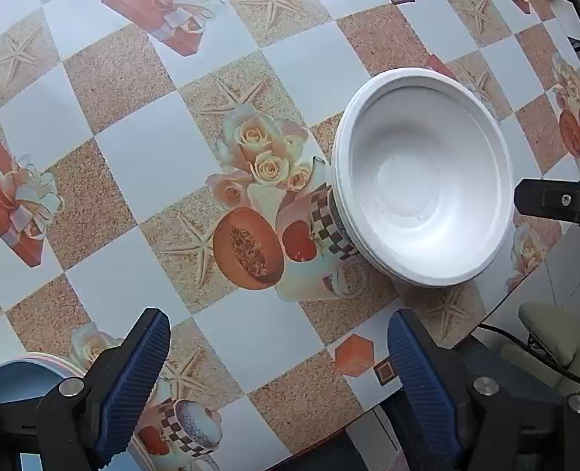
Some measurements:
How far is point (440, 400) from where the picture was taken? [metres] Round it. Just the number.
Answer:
0.07
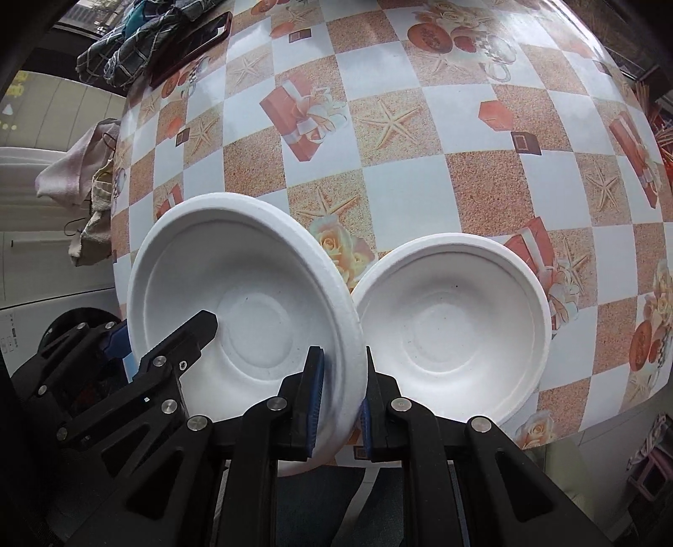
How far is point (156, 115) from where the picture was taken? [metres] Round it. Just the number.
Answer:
0.25
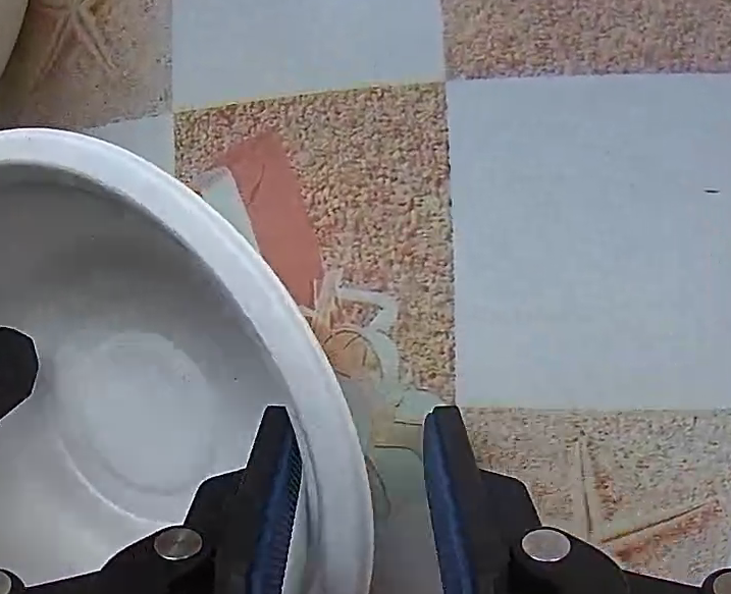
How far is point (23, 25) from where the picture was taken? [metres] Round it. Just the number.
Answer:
0.15
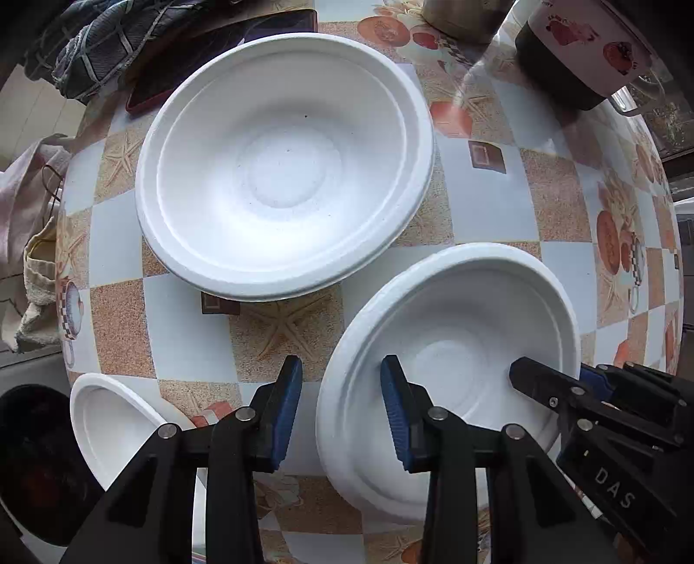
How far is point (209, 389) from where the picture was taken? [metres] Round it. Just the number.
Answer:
0.14
